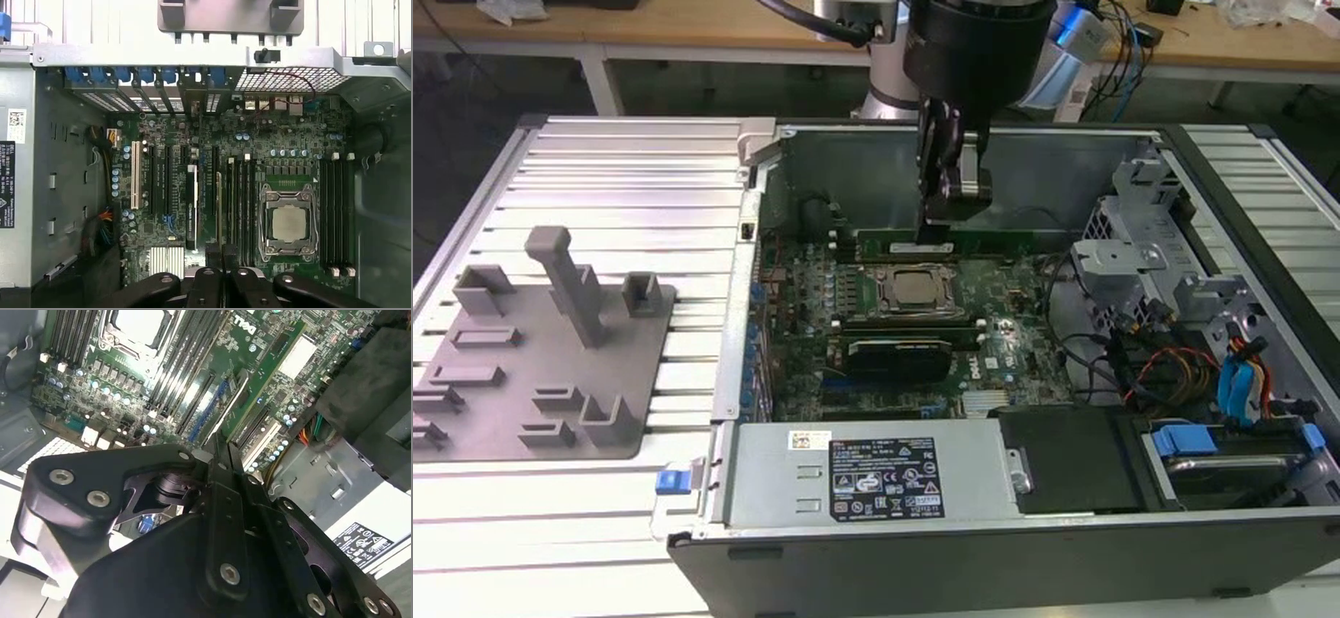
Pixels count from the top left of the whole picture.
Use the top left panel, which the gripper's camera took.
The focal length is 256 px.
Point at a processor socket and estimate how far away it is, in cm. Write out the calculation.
Location: (286, 224)
Edges: (288, 192), (288, 255)
Apparent size = 255 − 192 = 63 px
Physical size ≈ 8.2 cm
Depth = focal length × physical size ÷ apparent size = 256 × 8.2 ÷ 63 = 33.3 cm
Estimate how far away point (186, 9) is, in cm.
35.5
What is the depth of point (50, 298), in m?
0.19
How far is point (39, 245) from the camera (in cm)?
19.6
